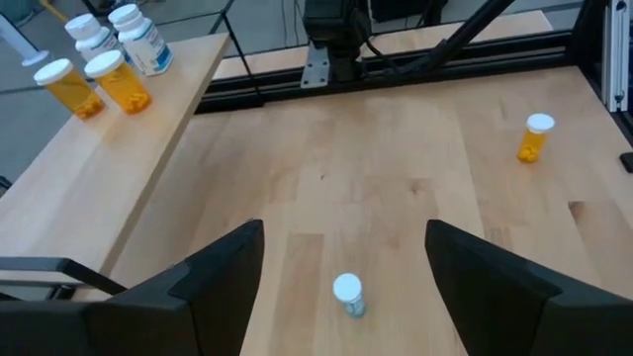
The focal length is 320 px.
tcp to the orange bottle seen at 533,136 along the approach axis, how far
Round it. 27 centimetres
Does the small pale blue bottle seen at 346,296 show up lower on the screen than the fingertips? yes
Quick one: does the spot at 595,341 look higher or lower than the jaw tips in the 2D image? lower
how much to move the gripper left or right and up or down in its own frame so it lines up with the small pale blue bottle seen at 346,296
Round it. right by 1 centimetre and down by 14 centimetres
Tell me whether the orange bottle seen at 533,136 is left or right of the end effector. right
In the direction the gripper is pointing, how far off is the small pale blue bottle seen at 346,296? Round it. 14 centimetres
